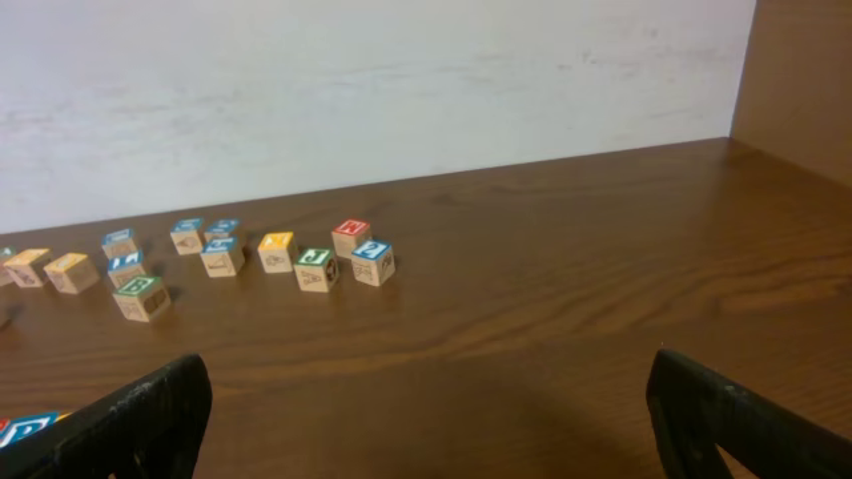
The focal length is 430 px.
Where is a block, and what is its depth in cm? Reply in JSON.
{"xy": [143, 300], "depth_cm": 38.3}
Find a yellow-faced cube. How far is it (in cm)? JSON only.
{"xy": [72, 272], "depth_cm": 43.6}
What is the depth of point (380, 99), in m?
0.578
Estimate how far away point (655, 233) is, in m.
0.452
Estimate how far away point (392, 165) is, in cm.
62.4
